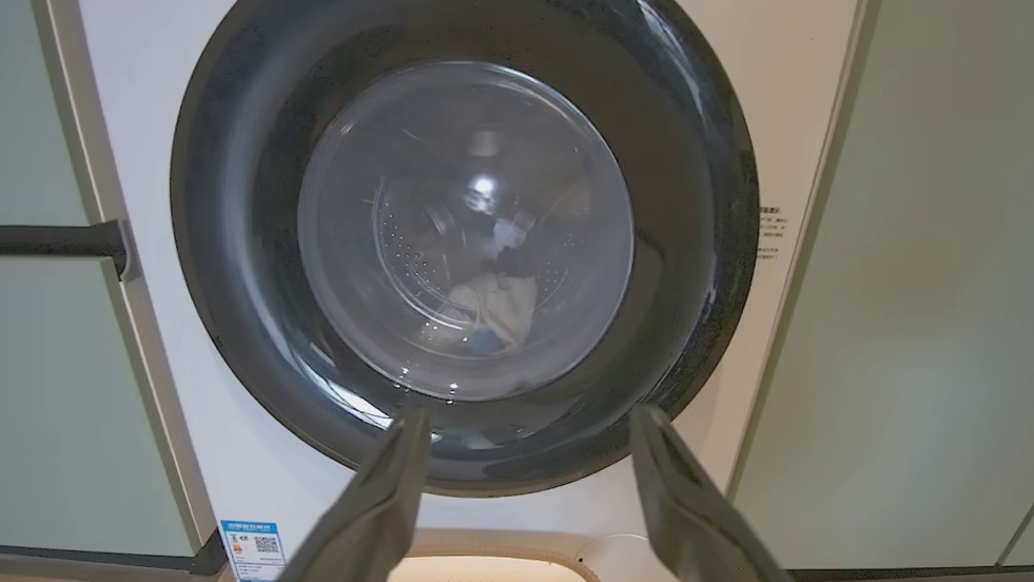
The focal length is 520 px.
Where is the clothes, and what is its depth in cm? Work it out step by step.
Location: (492, 303)
Endpoints: (443, 310), (531, 319)
Size in the image = sqrt((531 - 443)**2 + (319 - 310)**2) = 88 px
Physical size ~ 8.7 cm
Distance = focal length * physical size / size in the image = 520 * 8.7 / 88 = 51.4 cm
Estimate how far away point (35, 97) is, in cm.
39.2
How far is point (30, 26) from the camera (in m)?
0.369
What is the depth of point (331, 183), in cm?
44.5
